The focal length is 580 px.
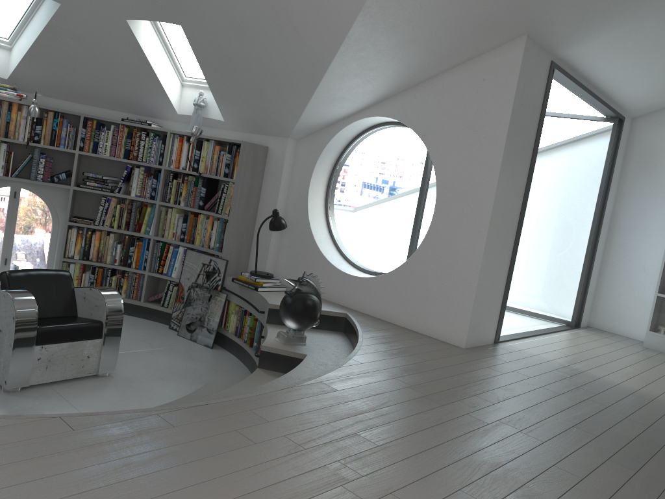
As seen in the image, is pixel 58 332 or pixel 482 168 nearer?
pixel 58 332

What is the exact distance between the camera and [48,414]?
220cm

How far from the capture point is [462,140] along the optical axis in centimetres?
464

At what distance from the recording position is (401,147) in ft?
116

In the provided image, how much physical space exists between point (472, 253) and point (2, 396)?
349 centimetres

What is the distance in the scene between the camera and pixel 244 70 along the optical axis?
5153 millimetres

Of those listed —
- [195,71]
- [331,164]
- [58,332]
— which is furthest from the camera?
[195,71]

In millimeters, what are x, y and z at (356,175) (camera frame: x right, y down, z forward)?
(1466, -3531, 35607)

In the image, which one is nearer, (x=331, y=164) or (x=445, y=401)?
(x=445, y=401)

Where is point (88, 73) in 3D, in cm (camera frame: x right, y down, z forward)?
(-249, -162, 588)

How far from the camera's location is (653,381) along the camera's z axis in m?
4.57

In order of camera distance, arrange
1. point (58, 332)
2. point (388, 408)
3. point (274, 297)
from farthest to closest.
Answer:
1. point (274, 297)
2. point (58, 332)
3. point (388, 408)

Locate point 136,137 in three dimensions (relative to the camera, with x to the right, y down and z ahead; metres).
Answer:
(-2.10, -1.01, 6.15)

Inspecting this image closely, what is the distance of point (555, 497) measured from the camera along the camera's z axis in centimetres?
228

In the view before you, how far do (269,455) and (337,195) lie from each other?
33.6 metres

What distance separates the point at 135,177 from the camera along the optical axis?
6.21 m

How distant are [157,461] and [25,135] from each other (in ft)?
16.1

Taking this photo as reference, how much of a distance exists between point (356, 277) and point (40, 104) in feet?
12.7

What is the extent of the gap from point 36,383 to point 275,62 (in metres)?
3.03

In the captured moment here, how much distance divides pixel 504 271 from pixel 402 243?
20275 millimetres

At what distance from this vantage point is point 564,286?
88.1 feet

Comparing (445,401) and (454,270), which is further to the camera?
(454,270)

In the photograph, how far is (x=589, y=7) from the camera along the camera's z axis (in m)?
4.09
